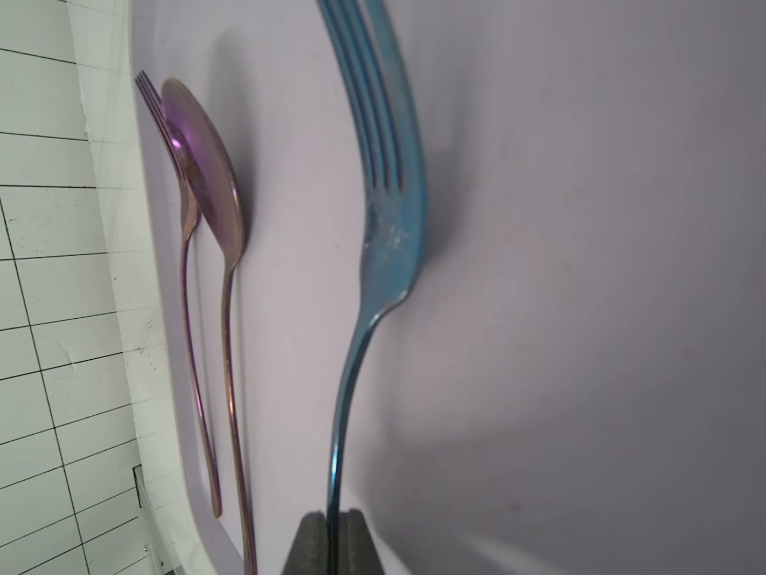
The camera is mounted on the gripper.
- Given the wrist camera frame, should the end effector be moved up or down to point directly at the blue fork at x=384, y=236?
= up
